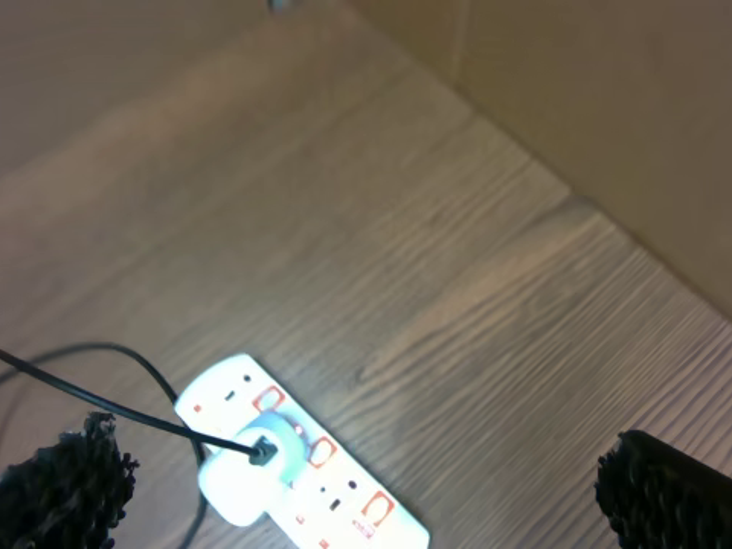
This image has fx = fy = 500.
I'd like to know which is nearer the camera: the point at column 414, row 240 or the point at column 337, row 446.
Answer:
the point at column 337, row 446
What distance is the point at column 683, row 208 from the camera at?
Answer:
approx. 14.2 inches
Please verify whether the lens is less than 28 inches from the point at column 525, row 261.
Answer:
yes
depth of the point at column 127, row 438
Answer:
approx. 15.0 inches
Depth of the point at column 540, row 481 from the viewer?
Answer:
approx. 13.9 inches
Tell me the distance from the viewpoint to the point at column 290, row 452.
Answer:
approx. 12.4 inches
Say how far the point at column 337, row 446 is from the point at column 683, row 208.
Answer:
approx. 12.1 inches
